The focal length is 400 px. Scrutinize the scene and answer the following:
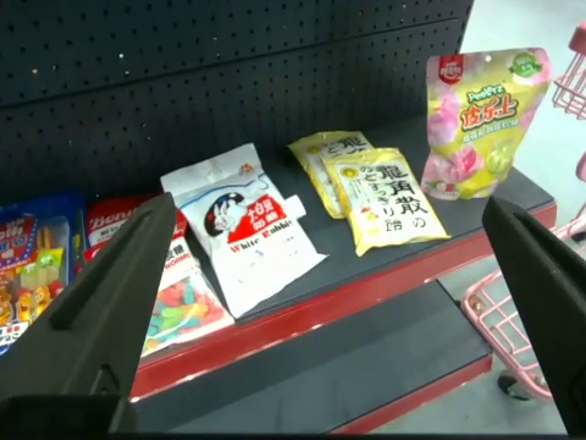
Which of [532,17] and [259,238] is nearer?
[259,238]

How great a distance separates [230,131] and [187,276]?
253 millimetres

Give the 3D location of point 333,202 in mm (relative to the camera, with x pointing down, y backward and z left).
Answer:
(-24, -562, -58)

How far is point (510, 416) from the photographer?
82.5cm

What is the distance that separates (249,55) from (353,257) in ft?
1.005

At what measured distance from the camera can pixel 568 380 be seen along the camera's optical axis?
3.38 inches

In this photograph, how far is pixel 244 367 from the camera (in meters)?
0.799

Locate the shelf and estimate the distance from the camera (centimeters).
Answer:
(402, 280), 51.6 centimeters

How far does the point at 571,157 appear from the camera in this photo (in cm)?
140.2

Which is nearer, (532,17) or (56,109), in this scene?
(56,109)

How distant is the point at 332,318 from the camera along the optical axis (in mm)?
494

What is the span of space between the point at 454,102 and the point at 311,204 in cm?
22.9

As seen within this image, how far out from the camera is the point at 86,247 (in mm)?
508

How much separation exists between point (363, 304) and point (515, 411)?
1.916 feet

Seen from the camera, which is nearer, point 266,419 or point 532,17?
point 266,419

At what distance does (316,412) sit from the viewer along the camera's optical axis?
2.446 ft

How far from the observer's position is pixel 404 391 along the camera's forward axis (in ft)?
2.522

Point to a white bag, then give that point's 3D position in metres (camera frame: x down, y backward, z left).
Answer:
[244,230], at (0.013, -0.491, 0.059)

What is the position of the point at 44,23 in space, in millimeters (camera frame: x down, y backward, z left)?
(-211, -438, 267)
